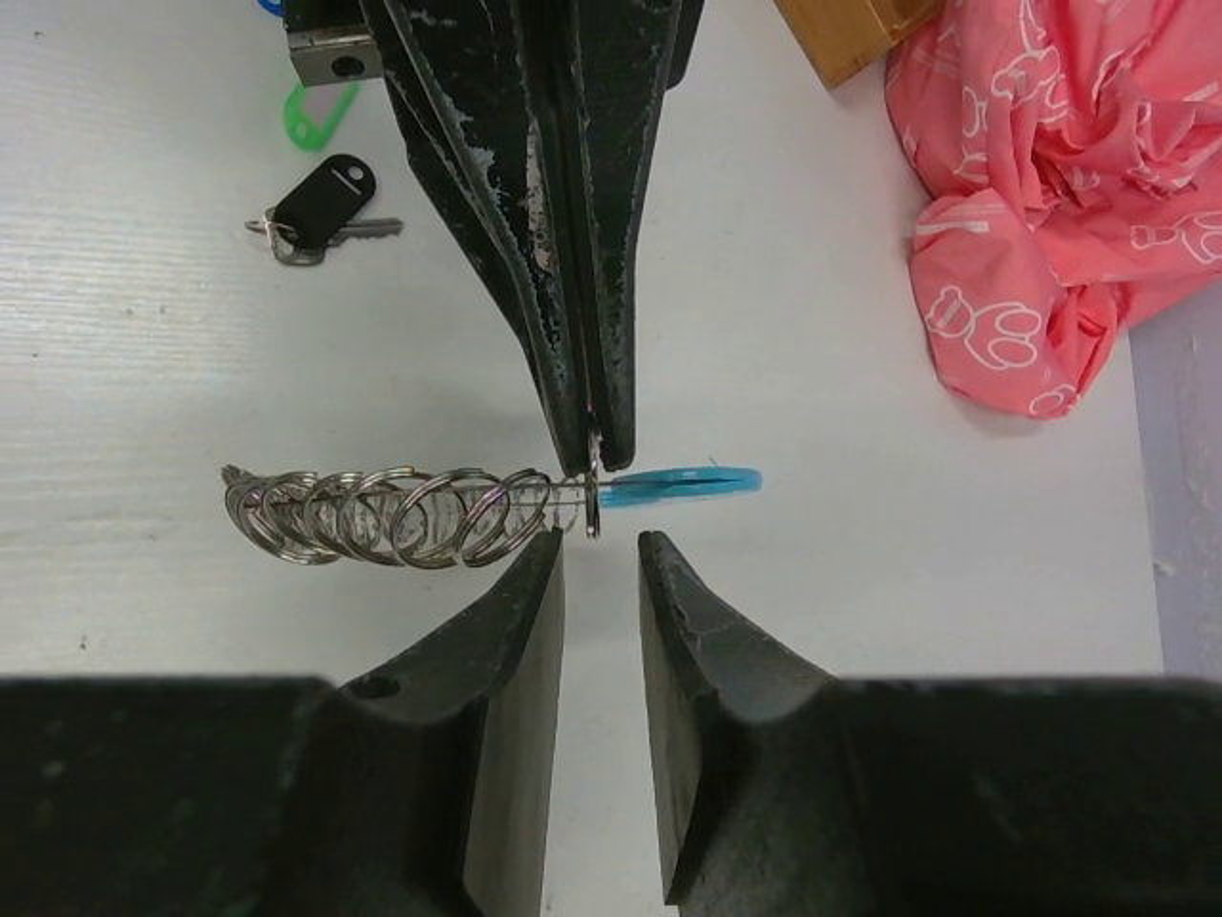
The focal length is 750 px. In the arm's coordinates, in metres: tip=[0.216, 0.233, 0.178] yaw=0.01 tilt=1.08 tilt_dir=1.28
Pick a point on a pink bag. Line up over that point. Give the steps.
Pink bag: at (1058, 123)
Spot straight below the gripper: (403, 545)
Offset right in the image ≈ 0.342 m
Offset up in the image ≈ 0.236 m
Image right, in the arm's axes = (cos(yaw), sin(yaw)) = (cos(0.01), sin(0.01)) = (1.000, 0.010)
Image up, in the arm's axes = (-sin(yaw), cos(yaw)) = (-0.010, 1.000)
Move = offset right × image right + offset up × image up = 0.342 × (1.000, 0.010) + 0.236 × (-0.010, 1.000) = (0.340, 0.239) m
Goal = tip + move = (0.216, 0.233) + (0.340, 0.239) = (0.556, 0.472) m
Length of the move = √(0.340² + 0.239²) = 0.416 m
Lined up before moving (within 0.02 m)? 0.416 ≥ 0.02, so no
